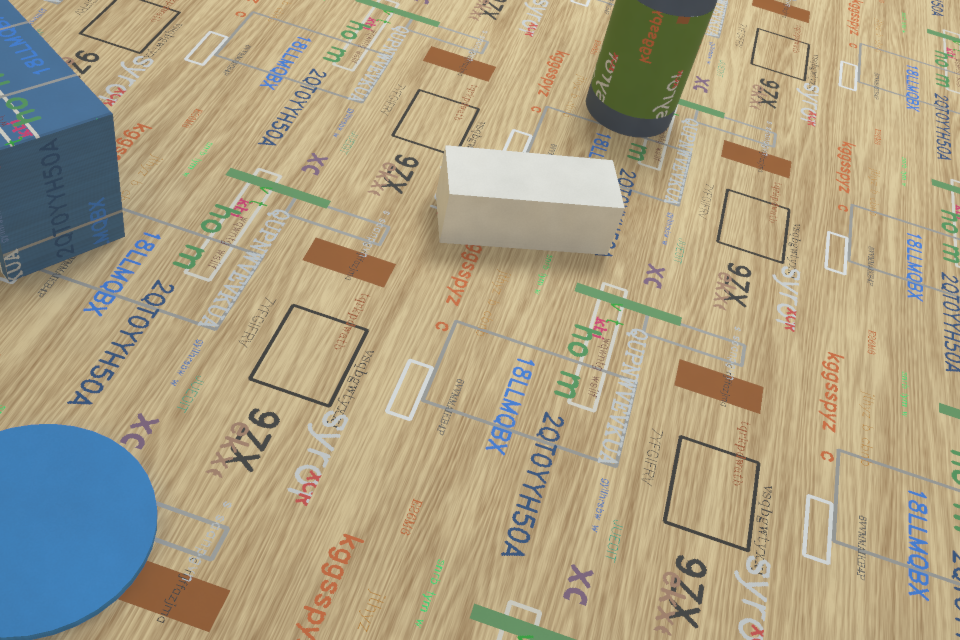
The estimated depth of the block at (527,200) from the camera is 55.9 centimetres.
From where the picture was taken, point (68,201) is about 49.8 centimetres away.
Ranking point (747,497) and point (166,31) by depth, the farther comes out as point (166,31).
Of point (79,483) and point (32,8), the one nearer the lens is point (79,483).
